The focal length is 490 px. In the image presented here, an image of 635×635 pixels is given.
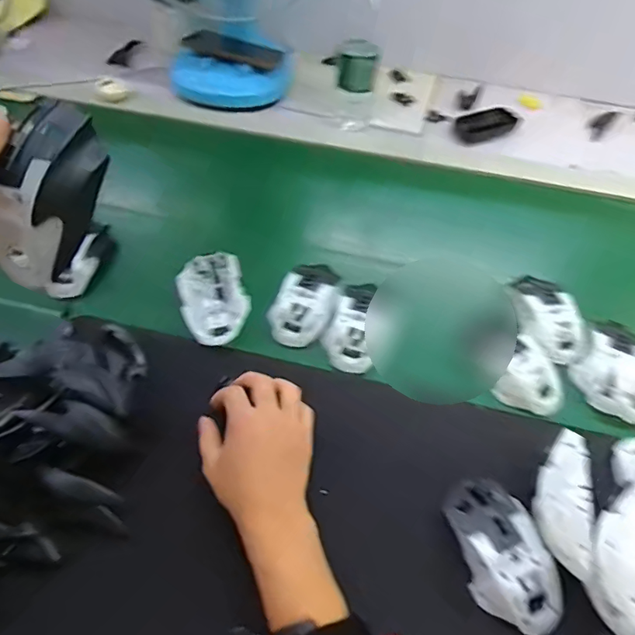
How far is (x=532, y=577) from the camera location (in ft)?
1.26

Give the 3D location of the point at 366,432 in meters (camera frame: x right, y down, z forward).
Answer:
(0.053, 0.126, 0.546)

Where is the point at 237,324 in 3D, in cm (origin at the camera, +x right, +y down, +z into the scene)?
(-8.6, 0.8, 52.9)

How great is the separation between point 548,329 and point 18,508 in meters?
0.56

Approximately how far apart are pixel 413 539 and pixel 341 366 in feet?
0.67

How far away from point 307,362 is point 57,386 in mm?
246

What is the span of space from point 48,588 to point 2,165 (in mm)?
322

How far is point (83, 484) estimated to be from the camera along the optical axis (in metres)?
0.42

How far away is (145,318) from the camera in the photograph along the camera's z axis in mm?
723

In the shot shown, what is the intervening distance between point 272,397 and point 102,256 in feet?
1.04

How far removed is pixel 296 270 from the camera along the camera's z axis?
55.6 centimetres

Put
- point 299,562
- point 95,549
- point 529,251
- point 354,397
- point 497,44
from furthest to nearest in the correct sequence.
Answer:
1. point 497,44
2. point 529,251
3. point 354,397
4. point 95,549
5. point 299,562

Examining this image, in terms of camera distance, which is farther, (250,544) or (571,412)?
(571,412)

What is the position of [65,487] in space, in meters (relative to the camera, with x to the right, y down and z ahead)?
(-0.213, 0.144, 0.418)

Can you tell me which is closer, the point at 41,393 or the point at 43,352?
the point at 41,393

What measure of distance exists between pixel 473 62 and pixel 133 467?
847 millimetres

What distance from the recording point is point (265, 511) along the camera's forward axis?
0.38m

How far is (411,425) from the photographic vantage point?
21.07 inches

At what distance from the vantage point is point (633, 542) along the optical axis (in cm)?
37.6

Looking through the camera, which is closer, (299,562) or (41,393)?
(299,562)

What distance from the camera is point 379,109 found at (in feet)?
2.82

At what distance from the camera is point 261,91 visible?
786 mm

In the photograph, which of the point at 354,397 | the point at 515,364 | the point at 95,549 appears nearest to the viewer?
the point at 95,549
